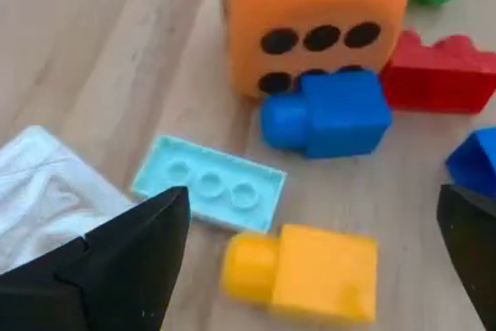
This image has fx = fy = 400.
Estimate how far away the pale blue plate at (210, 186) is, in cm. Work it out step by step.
Physical size: about 6.6 cm
Edge pixels: (141, 163), (277, 207)
Size in pixels = sqrt((277 - 141)^2 + (207 - 163)^2) = 143 px
Distance from the camera = focal length * physical size / size in pixels = 400 * 6.6 / 143 = 18.5 cm
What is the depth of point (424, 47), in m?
0.215
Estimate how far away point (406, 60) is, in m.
0.207
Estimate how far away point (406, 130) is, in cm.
22.3
